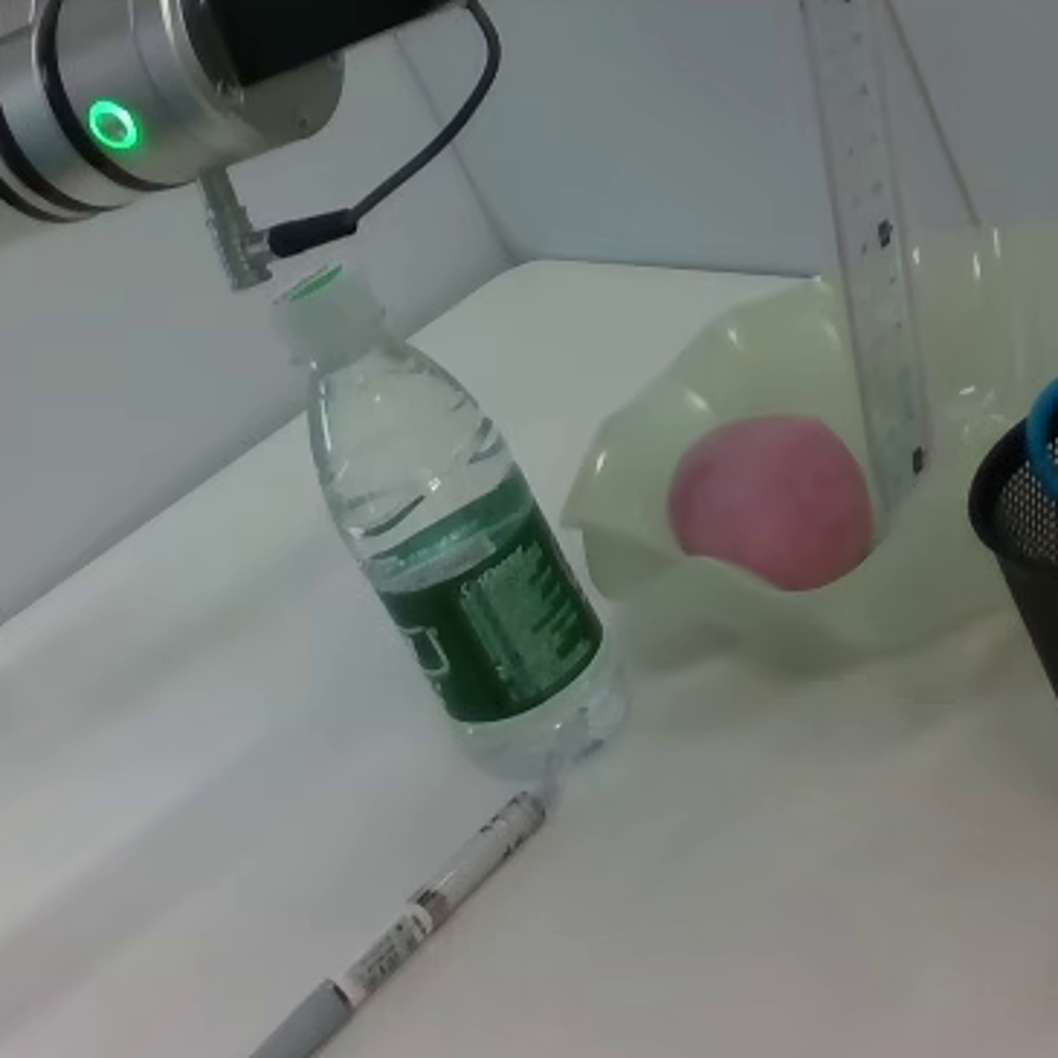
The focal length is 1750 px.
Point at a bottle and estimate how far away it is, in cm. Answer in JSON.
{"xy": [433, 505], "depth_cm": 53.2}
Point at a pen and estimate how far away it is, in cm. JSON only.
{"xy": [482, 853], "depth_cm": 53.7}
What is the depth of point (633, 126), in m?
0.86
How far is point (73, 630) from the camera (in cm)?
87.1
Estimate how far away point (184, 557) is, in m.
0.89
